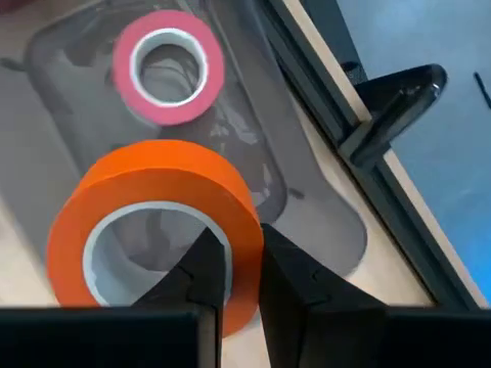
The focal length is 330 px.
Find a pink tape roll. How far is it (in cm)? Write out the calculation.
Location: (168, 27)
Edge pixels: (114, 67), (223, 67)
Size in pixels = 223 − 114 = 109 px
Real size ≈ 6.0 cm
Depth = focal length × real size / size in pixels = 330 × 6.0 / 109 = 18.2 cm
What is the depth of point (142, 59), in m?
0.19
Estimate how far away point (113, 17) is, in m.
0.20
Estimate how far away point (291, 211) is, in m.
0.22
